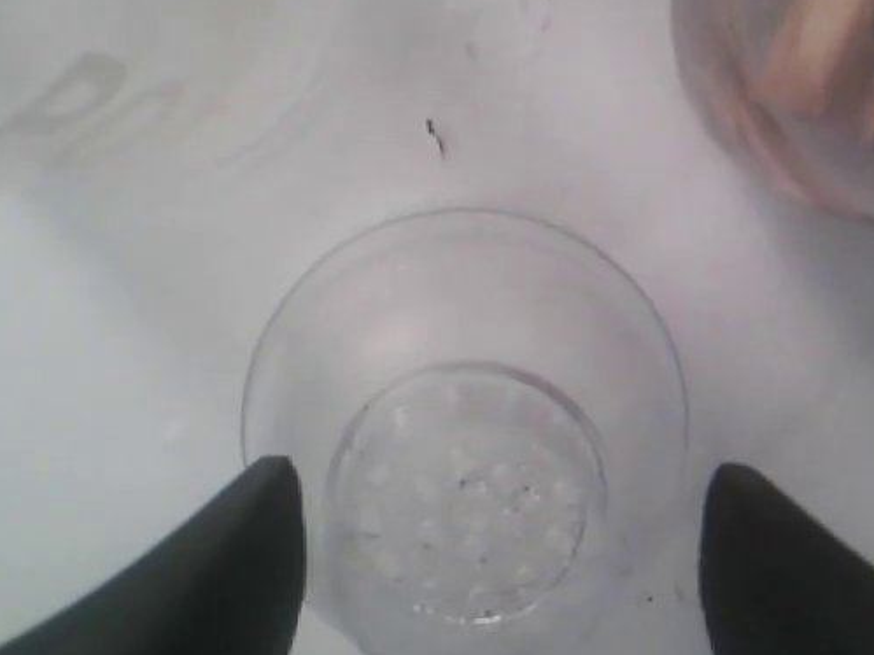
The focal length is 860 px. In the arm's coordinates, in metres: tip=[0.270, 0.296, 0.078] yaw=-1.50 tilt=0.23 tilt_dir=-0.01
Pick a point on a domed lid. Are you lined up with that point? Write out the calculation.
Domed lid: pixel (463, 454)
Going straight down, the gripper lands at: (492, 434)
Error right in the picture ≈ -0.006 m
Error up in the picture ≈ -0.005 m
Picture right, in the arm's axes = (cos(yaw), sin(yaw)) = (cos(-1.50), sin(-1.50)) = (0.071, -0.997)
Picture up, in the arm's axes = (-sin(yaw), cos(yaw)) = (0.997, 0.071)
Move = error right × picture right + error up × picture up = -0.006 × (0.071, -0.997) + (-0.005) × (0.997, 0.071) = (-0.005, 0.006) m
New position = tip + move = (0.270, 0.296) + (-0.005, 0.006) = (0.265, 0.302) m
Length of the move = √((-0.005)² + 0.006²) = 0.008 m
Lined up (within 0.02 m)? 0.008 < 0.02, so yes
